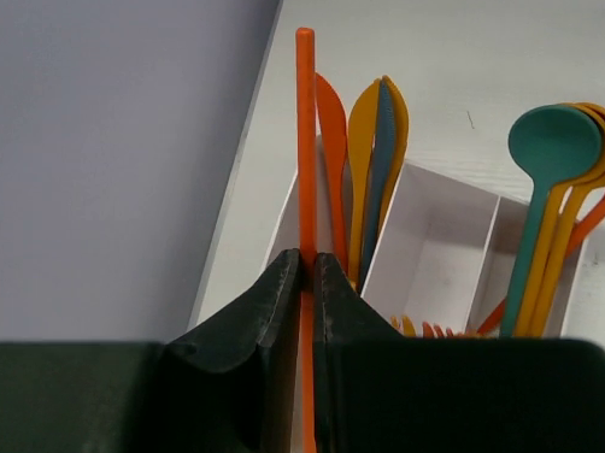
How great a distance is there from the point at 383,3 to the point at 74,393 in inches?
17.17

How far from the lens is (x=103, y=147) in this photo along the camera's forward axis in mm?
339

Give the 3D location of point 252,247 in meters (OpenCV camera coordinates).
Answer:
(-0.042, 0.018, 0.402)

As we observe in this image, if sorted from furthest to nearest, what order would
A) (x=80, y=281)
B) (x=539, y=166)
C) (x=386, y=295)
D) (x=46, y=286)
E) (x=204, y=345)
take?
(x=80, y=281)
(x=46, y=286)
(x=386, y=295)
(x=539, y=166)
(x=204, y=345)

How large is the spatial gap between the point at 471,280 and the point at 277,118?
0.710ft

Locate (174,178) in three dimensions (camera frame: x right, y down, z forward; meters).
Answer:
(-0.110, -0.041, 0.409)

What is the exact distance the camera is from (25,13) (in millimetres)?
274

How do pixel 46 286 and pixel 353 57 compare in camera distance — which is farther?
pixel 353 57

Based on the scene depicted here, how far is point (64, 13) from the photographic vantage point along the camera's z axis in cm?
29.5

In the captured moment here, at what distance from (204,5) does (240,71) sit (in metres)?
0.076

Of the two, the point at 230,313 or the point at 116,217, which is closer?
the point at 230,313

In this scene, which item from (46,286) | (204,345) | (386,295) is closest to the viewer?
(204,345)

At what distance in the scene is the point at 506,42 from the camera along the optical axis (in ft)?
1.162

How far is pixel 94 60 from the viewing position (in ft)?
1.050

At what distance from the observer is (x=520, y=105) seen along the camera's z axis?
0.340m

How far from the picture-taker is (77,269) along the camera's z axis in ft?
1.110

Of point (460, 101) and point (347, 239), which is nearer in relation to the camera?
point (347, 239)

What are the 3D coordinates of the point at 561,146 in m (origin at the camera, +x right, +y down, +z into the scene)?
(0.124, -0.038, 0.217)

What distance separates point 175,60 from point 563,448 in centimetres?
40.7

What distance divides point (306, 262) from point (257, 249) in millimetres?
268

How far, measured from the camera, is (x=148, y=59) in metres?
0.362

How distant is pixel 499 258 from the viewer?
12.34 inches

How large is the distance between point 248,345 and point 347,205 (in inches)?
8.06
